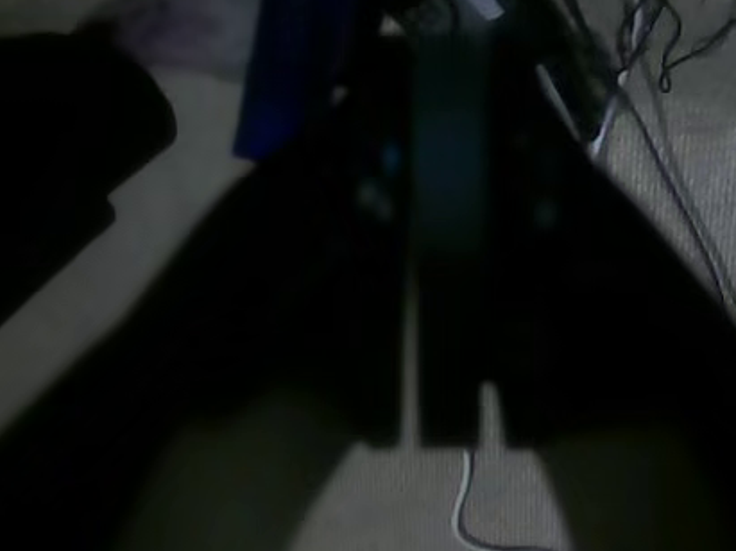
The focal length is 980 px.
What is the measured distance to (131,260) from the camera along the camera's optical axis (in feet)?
3.92

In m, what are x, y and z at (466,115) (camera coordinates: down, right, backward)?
(-0.014, 0.009, -0.085)

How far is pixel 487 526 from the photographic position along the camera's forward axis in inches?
48.87

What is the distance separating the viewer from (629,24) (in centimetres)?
86.3

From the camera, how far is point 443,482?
1225mm

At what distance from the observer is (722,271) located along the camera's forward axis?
953 mm

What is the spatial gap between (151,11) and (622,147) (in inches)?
19.19

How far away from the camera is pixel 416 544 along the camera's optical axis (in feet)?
4.20

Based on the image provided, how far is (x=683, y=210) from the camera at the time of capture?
936 millimetres

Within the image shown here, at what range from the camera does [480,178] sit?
3.29 inches

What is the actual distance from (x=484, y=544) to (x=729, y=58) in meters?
0.69

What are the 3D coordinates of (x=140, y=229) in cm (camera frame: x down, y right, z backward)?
(-5.7, -26.5, -117.0)

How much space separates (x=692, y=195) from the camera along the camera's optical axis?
0.93 meters

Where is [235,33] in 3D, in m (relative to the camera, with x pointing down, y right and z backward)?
(-0.242, -0.130, -0.953)
